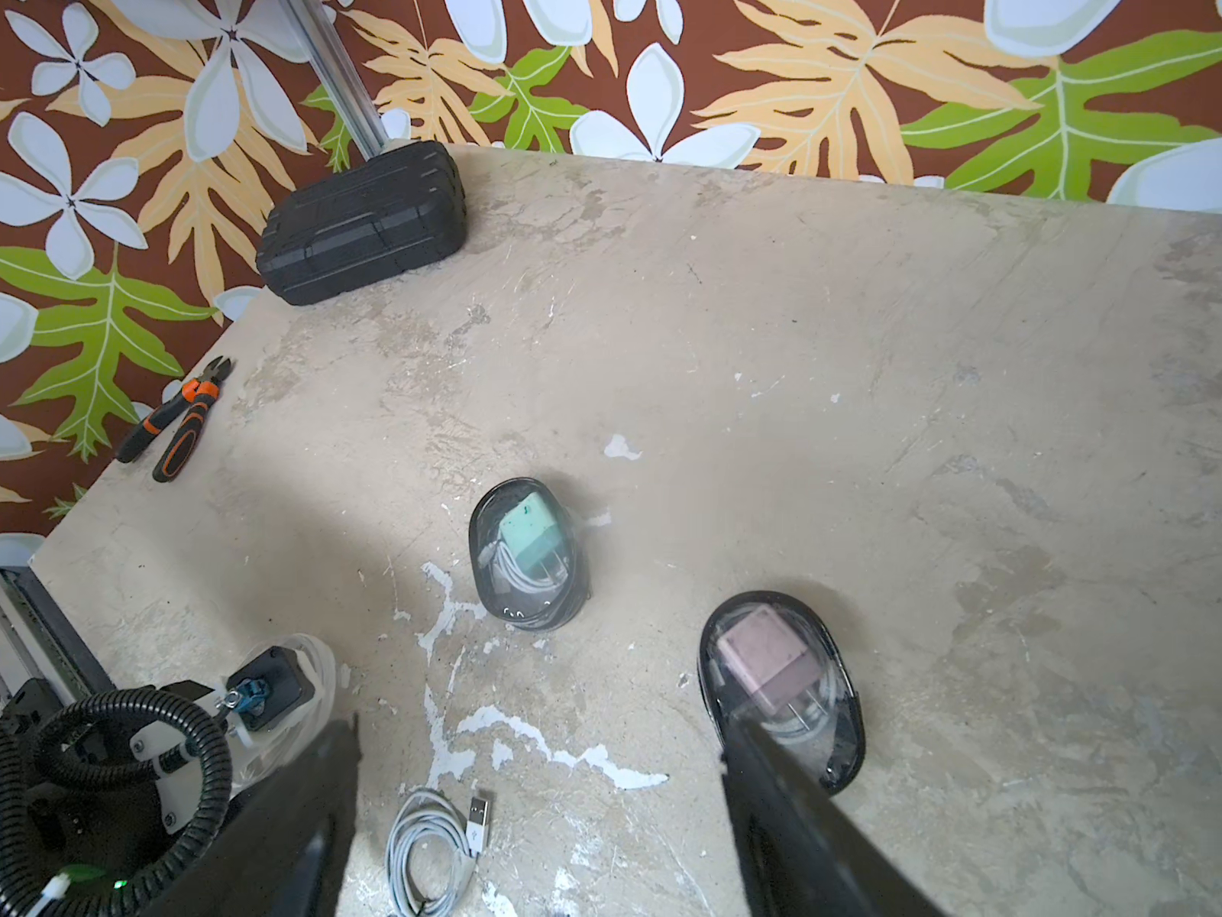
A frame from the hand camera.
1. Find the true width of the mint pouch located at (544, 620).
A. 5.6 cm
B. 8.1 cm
B. 8.1 cm
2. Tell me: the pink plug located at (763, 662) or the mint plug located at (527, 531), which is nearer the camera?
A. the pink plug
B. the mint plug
A. the pink plug
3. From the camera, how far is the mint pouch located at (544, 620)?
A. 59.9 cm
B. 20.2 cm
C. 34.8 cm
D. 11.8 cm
C. 34.8 cm
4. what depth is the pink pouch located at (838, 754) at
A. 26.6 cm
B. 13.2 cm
A. 26.6 cm
